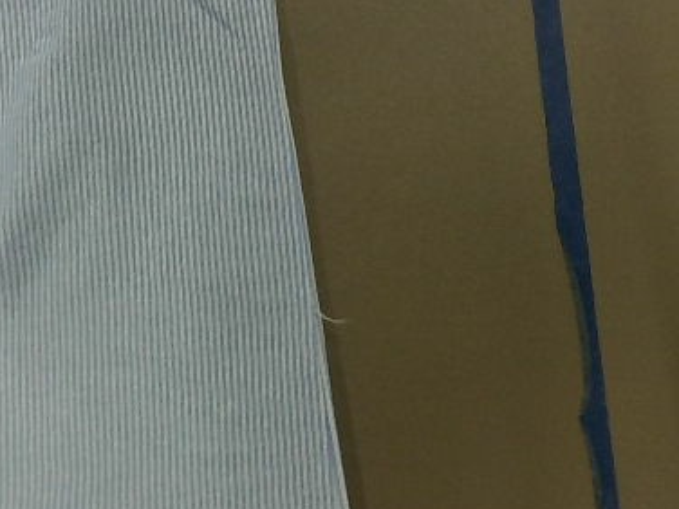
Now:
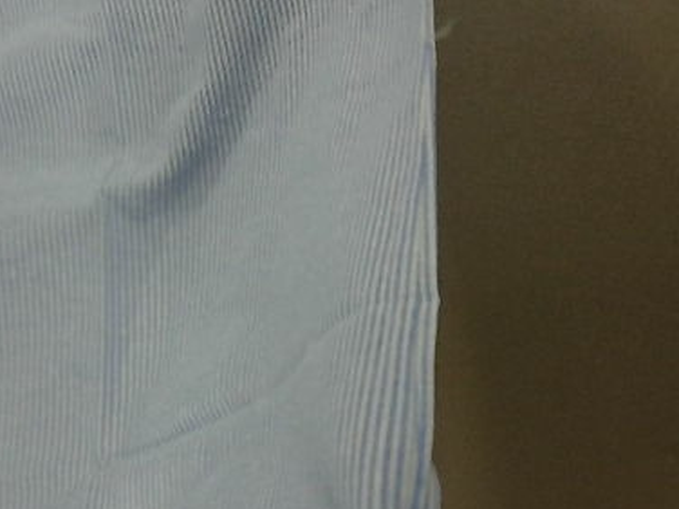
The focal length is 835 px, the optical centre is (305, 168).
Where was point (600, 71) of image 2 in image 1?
[382, 389]
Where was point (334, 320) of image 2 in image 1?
out of view
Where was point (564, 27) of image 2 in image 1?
[351, 336]
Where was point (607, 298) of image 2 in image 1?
out of view
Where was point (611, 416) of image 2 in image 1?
out of view
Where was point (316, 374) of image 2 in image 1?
out of view
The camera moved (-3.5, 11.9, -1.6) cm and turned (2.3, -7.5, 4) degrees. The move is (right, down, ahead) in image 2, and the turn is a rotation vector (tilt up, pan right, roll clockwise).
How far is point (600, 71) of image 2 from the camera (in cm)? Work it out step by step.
In image 1: (382, 389)
Lens distortion: small
Corrected for the turn = (382, 389) rotated by (-2.3, 7.5, -4) degrees = (513, 421)
Shift in y = 421 - 71 = 350 px
Pixels from centre = 421 - 168 = 253 px
Depth = (focal length * move down - pixels from centre * move ahead) / shift = (835 * 11.9 - 253 * (-1.6)) / 350 = (9936.5 - (-404.8)) / 350 = 10341.3 / 350 = 29.5 cm
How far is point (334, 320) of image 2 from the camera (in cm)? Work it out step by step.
In image 1: out of view, so can't triangulate
Estimated depth ~ 22.7 cm
